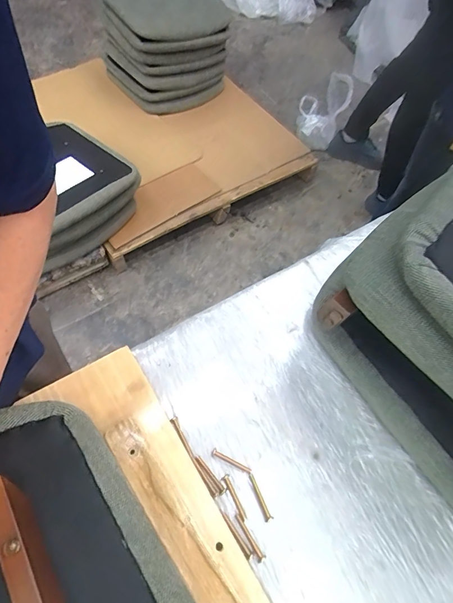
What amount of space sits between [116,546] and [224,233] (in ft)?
4.377

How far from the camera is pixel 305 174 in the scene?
1800mm

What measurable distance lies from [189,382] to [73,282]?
1.020m

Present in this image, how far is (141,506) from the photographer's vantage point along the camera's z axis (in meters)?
0.388

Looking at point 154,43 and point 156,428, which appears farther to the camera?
point 154,43

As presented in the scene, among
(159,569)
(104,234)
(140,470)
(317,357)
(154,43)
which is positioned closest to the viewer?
(159,569)

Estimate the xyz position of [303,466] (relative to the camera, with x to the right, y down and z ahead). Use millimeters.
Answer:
(95, 202, 469)

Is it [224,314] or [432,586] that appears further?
[224,314]

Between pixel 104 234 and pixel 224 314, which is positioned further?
pixel 104 234

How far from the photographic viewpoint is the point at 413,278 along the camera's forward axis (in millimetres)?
373

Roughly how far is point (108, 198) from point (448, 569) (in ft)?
3.945

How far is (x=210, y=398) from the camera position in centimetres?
50.9

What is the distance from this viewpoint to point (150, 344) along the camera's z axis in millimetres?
535

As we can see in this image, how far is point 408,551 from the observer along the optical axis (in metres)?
0.432

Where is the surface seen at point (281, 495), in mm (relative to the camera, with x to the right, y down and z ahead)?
(65, 228, 449)

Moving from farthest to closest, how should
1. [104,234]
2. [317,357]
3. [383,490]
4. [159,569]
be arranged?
[104,234]
[317,357]
[383,490]
[159,569]

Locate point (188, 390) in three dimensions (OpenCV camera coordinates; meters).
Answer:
(-0.052, 0.120, 0.514)

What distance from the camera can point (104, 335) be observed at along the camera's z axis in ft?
4.373

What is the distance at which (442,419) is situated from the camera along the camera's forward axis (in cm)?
49.0

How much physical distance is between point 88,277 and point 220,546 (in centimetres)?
117.5

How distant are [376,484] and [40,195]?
0.478m

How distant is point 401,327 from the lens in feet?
1.299

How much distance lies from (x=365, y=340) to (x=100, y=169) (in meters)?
1.056
